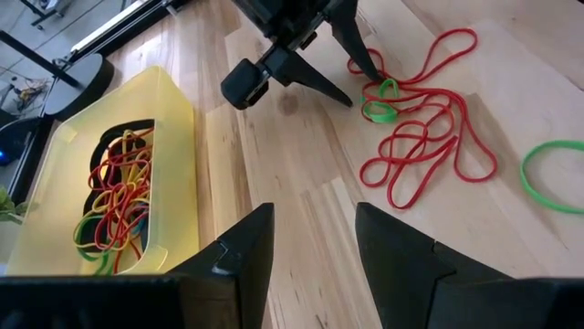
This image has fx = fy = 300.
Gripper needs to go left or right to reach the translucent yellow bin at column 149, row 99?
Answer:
left
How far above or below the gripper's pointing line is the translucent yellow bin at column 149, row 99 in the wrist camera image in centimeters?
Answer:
0.8 centimetres up
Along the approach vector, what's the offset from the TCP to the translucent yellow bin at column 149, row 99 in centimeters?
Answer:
~29.0 centimetres
